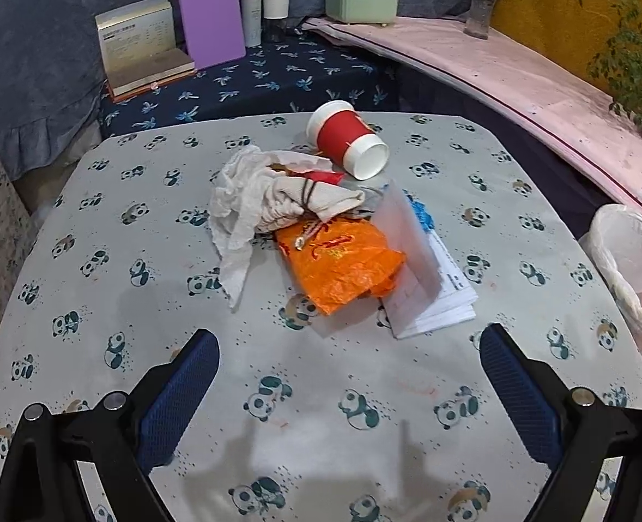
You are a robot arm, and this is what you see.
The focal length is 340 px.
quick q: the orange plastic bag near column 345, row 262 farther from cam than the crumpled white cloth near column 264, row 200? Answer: No.
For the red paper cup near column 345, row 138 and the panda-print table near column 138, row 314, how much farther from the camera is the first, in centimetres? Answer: 8.8
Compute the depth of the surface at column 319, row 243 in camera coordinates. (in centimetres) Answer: 26.7
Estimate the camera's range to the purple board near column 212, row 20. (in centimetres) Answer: 63.7
